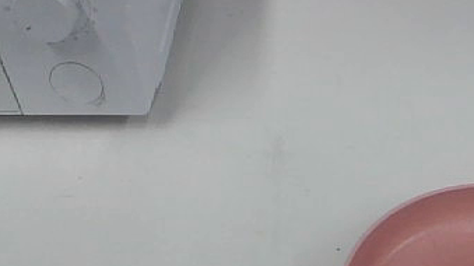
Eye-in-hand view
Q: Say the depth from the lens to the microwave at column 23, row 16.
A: Looks like 42.6 cm.
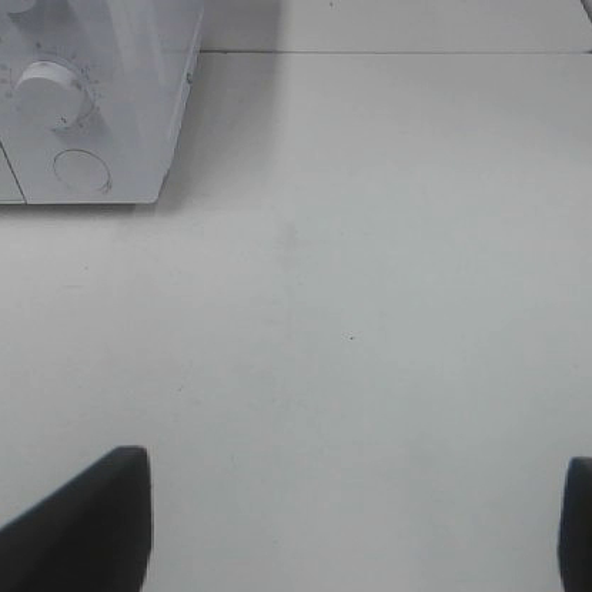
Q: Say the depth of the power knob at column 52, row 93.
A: Looks like 42.2 cm.
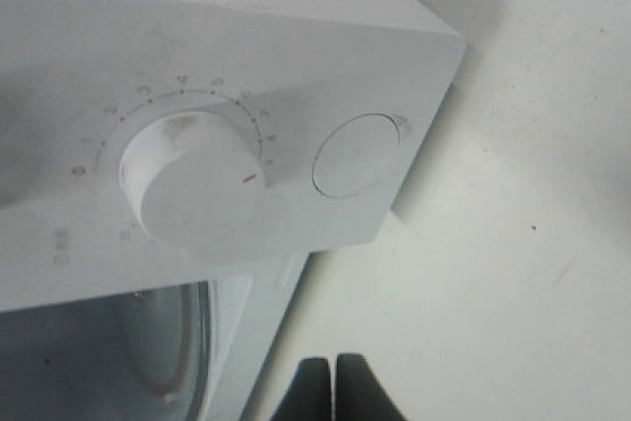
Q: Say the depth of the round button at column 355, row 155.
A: Looks like 17.5 cm.
